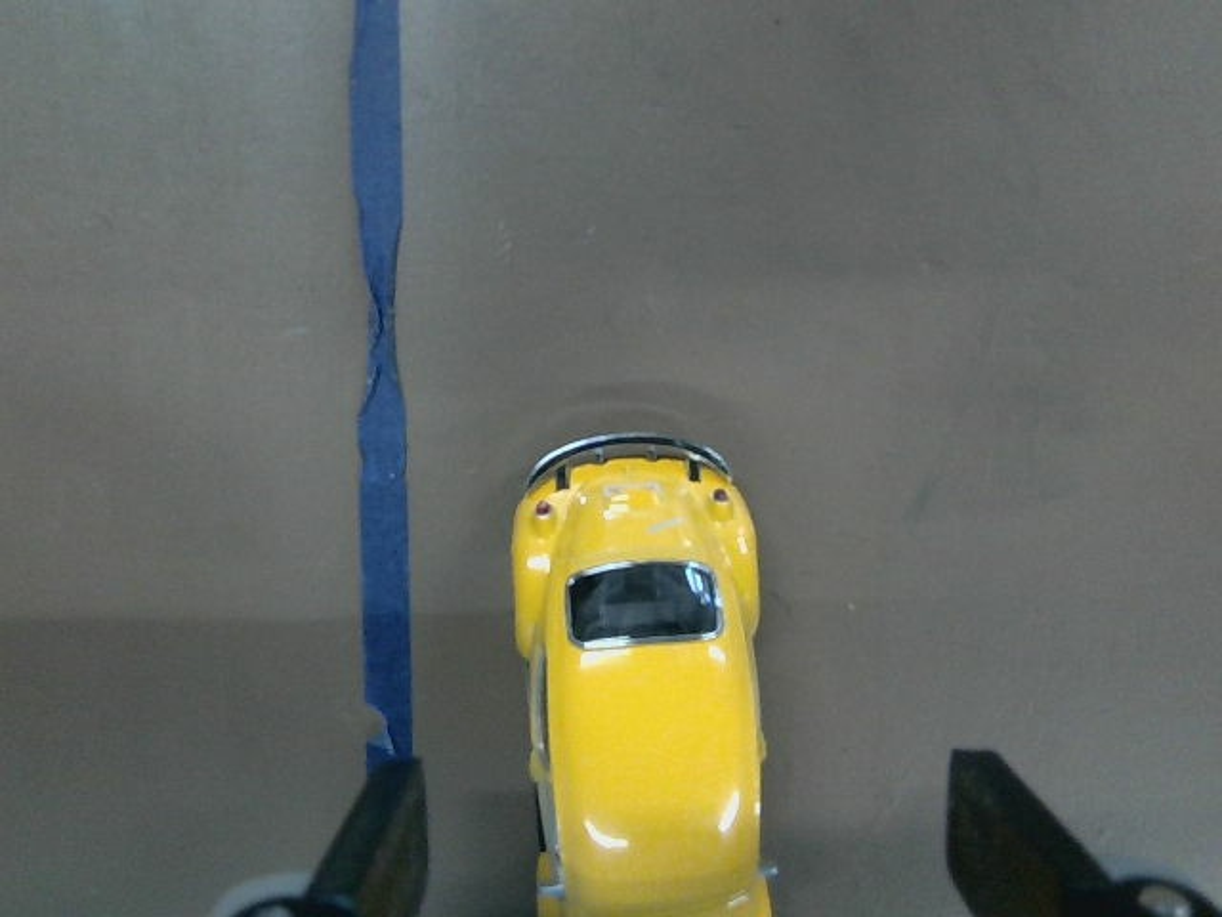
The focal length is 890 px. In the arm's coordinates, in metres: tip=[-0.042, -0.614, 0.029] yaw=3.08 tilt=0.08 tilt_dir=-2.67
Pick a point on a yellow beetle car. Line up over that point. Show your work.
Yellow beetle car: at (646, 726)
Where the gripper would land: (680, 778)
Offset right in the picture ≈ -0.007 m
Offset up in the picture ≈ 0.014 m
Picture right, in the arm's axes = (cos(yaw), sin(yaw)) = (cos(3.08), sin(3.08)) = (-0.998, 0.062)
Picture up, in the arm's axes = (-sin(yaw), cos(yaw)) = (-0.062, -0.998)
Move = offset right * picture right + offset up * picture up = -0.007 * (-0.998, 0.062) + 0.014 * (-0.062, -0.998) = (0.006, -0.014) m
New position = tip + move = (-0.042, -0.614) + (0.006, -0.014) = (-0.036, -0.628) m
Length of the move = sqrt(0.006^2 + (-0.014)^2) = 0.015 m
Lined up already (within 0.02 m)? 0.015 < 0.02, so yes
